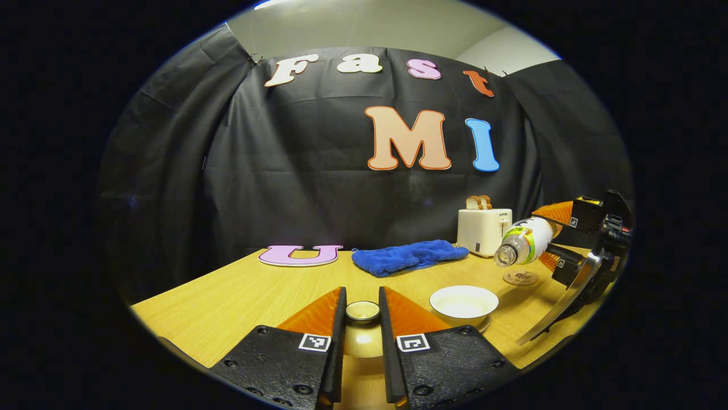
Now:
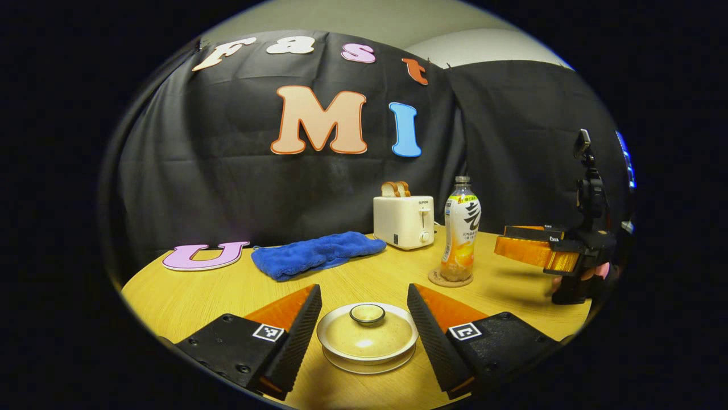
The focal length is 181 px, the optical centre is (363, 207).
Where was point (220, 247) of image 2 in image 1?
[316, 249]
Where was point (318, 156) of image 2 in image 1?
[408, 172]
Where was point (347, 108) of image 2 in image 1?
[430, 127]
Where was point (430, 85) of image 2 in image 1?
[496, 97]
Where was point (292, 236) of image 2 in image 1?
[383, 241]
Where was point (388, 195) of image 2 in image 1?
[472, 207]
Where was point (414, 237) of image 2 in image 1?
[494, 246]
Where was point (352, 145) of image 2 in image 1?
[438, 162]
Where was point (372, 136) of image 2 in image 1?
[454, 152]
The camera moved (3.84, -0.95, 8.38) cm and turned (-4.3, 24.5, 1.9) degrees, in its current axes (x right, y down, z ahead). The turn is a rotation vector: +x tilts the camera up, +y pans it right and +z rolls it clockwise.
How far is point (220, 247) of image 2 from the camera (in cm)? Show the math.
Match in image 1: (316, 249)
Lens distortion: too large to triangulate
Estimated depth ≈ 47.4 cm
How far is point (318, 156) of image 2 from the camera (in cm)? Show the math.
Match in image 1: (408, 172)
Lens distortion: too large to triangulate
Estimated depth ≈ 62.9 cm
